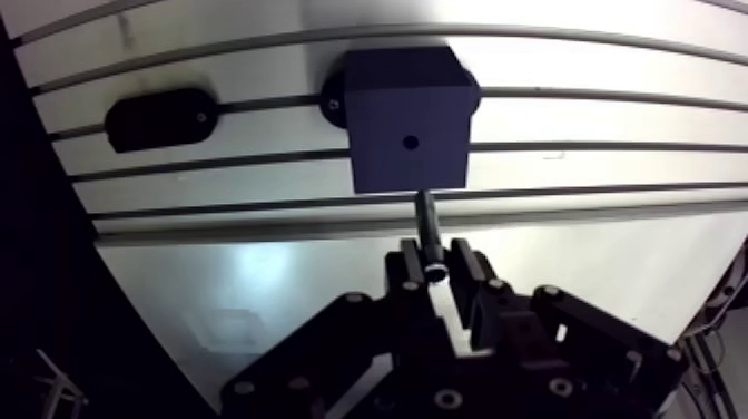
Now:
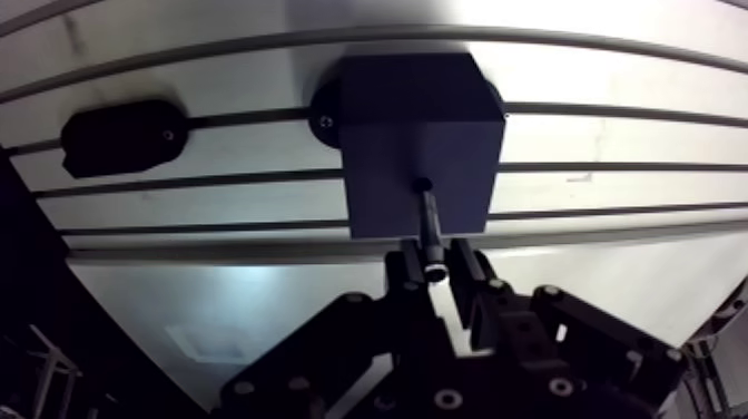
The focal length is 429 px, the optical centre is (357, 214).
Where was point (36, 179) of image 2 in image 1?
[73, 165]
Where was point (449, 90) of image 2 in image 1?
[429, 69]
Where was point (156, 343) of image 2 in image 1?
[172, 332]
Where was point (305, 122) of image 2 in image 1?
[317, 106]
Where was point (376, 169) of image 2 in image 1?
[373, 128]
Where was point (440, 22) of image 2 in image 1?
[424, 21]
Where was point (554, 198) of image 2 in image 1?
[534, 176]
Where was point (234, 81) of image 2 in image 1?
[258, 72]
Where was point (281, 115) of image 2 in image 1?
[296, 102]
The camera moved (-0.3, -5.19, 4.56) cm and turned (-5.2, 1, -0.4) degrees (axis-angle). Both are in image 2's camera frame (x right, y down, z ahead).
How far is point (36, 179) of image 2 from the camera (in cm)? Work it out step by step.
Match in image 1: (73, 165)
Lens distortion: too large to triangulate
Estimated depth ~ 28.9 cm
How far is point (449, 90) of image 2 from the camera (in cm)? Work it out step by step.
Match in image 1: (429, 69)
Lens distortion: too large to triangulate
Estimated depth ~ 19.7 cm
